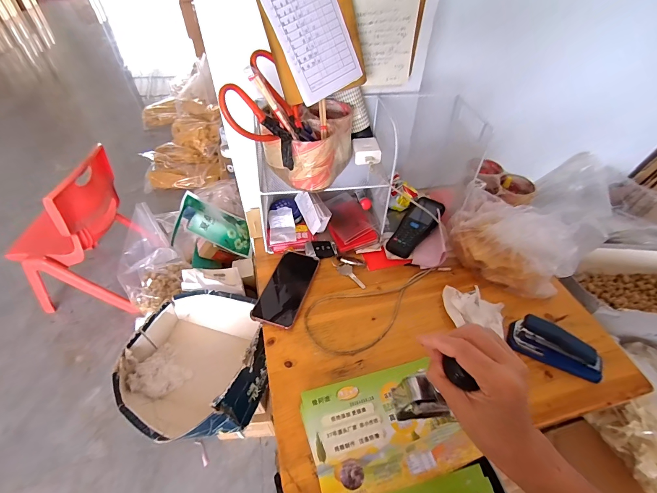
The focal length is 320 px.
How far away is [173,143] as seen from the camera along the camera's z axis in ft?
5.249

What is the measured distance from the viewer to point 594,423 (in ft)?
2.219

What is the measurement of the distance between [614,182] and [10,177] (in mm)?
2494

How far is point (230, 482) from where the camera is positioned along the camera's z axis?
0.792 m

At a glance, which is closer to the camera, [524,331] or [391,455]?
[391,455]

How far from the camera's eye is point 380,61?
0.563 metres

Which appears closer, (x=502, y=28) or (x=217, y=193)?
(x=217, y=193)

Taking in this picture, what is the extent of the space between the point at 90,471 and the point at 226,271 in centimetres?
60.4

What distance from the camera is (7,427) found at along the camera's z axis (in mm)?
872

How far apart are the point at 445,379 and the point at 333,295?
316 mm

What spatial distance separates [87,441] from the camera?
2.790ft

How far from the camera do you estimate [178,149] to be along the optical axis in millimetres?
1533

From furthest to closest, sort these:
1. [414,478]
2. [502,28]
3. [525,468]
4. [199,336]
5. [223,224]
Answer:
[502,28] > [223,224] > [199,336] > [414,478] > [525,468]

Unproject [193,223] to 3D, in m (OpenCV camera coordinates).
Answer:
(-0.386, -0.067, 0.910)

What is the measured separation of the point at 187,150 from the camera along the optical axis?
1.520 meters

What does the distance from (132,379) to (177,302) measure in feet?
0.694

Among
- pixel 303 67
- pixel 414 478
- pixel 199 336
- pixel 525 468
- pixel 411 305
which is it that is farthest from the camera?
pixel 199 336

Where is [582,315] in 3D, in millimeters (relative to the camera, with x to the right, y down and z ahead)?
(441, 120, 551)

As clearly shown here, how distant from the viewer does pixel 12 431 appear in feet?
2.827

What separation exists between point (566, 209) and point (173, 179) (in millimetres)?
1628

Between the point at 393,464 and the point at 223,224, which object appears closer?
the point at 393,464

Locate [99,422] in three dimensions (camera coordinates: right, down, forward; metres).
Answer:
(-0.631, 0.483, 0.875)

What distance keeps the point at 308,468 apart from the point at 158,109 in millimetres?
2135
